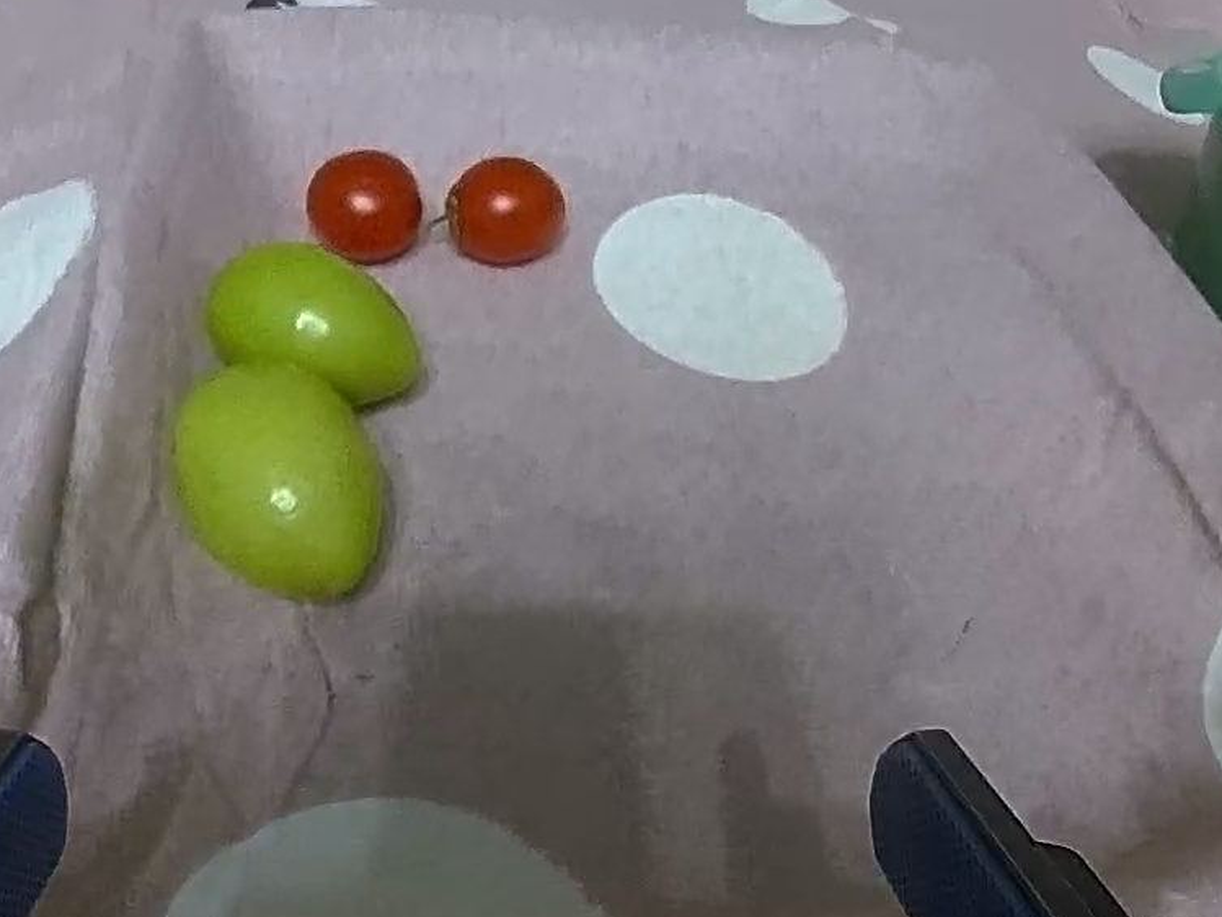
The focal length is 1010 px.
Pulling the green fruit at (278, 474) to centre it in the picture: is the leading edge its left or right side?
right
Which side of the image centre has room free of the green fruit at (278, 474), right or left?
right
